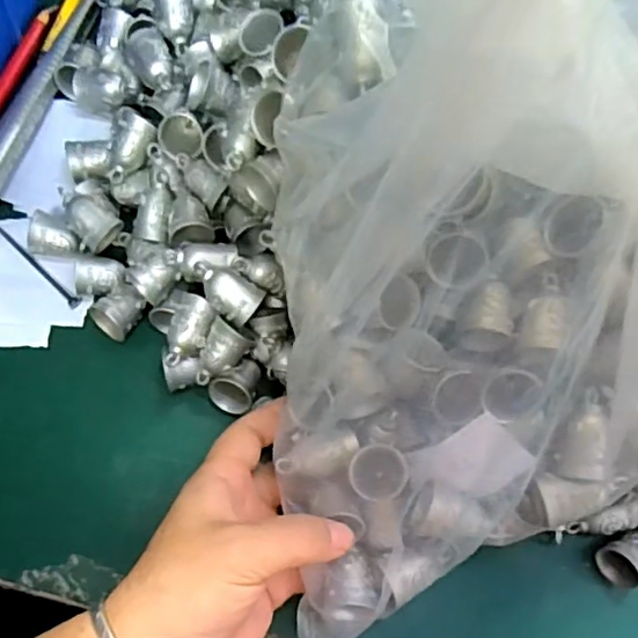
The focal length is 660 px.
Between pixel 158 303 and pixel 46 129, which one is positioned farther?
pixel 46 129

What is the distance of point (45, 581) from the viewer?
0.314 metres

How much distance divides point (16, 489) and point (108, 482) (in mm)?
50

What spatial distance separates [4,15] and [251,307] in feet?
0.793

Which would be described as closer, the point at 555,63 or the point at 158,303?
the point at 555,63

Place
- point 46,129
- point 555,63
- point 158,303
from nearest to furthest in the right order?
1. point 555,63
2. point 158,303
3. point 46,129

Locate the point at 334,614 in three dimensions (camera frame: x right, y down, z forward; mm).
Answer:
(6, 130, 271)

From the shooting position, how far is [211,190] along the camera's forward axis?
37.8 cm

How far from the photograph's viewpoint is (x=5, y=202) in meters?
0.400

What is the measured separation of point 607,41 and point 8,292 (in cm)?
31.9

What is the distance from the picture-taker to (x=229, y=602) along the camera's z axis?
22.6cm

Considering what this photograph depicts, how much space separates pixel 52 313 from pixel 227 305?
0.373 ft

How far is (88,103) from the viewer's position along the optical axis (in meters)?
0.419

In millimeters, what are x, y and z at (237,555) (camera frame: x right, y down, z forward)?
(-30, 87, 229)

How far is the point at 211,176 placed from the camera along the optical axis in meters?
0.378

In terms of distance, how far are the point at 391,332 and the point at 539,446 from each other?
0.266 ft

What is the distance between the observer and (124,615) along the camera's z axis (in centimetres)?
22.6

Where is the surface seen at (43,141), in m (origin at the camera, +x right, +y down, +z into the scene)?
(-0.170, -0.103, 0.420)

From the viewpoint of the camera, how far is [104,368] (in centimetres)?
37.0

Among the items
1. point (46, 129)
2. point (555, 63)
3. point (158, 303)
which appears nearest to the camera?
point (555, 63)

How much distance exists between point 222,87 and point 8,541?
26.9 centimetres

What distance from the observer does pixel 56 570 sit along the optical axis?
1.038 feet
